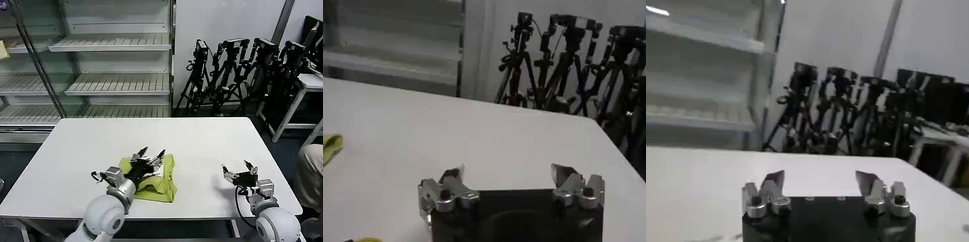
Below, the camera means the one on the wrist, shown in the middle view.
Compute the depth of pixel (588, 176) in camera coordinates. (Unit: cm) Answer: 34.9 centimetres.
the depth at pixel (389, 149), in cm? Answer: 37.2 centimetres.
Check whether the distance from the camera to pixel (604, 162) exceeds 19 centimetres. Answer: Yes.
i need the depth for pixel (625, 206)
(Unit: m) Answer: 0.293 metres.
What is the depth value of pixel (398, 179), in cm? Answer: 30.7 centimetres.
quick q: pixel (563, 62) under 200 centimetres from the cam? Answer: Yes.
